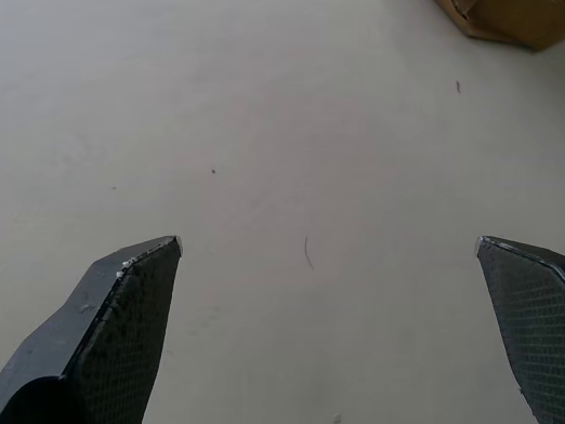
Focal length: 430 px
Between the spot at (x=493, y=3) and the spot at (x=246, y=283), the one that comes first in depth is the spot at (x=246, y=283).
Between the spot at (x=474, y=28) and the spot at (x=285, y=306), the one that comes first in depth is the spot at (x=285, y=306).
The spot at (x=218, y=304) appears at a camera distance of 110 mm.
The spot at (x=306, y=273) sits 123 mm from the camera.
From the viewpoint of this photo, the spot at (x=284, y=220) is 129 mm away.
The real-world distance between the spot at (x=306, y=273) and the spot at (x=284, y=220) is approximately 18 mm.
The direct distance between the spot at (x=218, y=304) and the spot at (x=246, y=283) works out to 10 mm.
